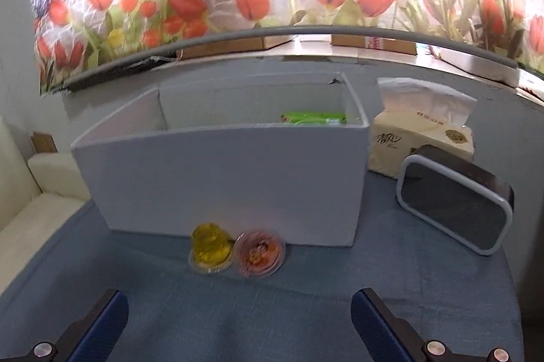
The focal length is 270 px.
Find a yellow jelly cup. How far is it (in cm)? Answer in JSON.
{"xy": [211, 248], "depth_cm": 24.1}
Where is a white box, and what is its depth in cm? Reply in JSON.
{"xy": [233, 183], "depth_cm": 22.2}
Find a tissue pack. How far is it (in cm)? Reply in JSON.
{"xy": [422, 140], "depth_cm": 24.8}
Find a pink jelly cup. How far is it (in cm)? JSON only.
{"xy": [258, 253], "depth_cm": 22.2}
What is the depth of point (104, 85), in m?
0.655
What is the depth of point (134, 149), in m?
0.222
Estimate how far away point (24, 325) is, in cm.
21.0
